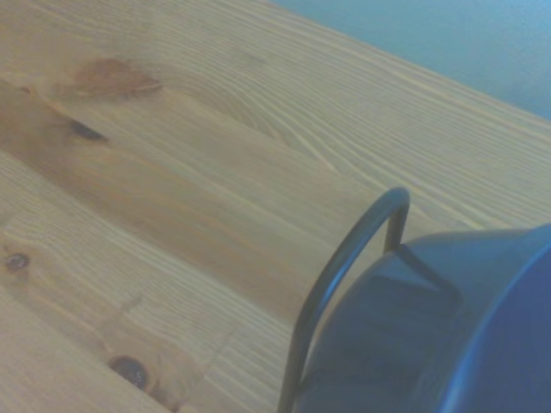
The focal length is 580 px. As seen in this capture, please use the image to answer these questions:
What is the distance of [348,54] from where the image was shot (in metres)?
0.33

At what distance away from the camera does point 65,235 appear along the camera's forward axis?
281 mm

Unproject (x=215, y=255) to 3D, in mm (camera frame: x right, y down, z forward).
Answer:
(-29, 23, 274)

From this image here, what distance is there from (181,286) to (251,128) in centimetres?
9.5

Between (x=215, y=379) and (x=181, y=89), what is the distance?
16.2cm

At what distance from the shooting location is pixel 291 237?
27.8 cm

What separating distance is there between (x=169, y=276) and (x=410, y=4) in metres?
0.23

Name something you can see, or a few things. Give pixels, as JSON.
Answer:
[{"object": "bowl", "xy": [474, 346]}]

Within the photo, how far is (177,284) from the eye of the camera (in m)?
0.27

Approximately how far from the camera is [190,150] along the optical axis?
303 millimetres

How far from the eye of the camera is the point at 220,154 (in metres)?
0.30

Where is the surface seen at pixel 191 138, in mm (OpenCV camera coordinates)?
(-45, -36, 307)

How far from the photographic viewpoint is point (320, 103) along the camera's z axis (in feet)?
1.04

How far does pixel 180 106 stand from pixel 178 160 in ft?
0.12

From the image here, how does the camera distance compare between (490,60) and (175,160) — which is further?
(490,60)

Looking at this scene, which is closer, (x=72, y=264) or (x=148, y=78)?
(x=72, y=264)

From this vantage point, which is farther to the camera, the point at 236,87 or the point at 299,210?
the point at 236,87

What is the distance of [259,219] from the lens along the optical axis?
0.28 m
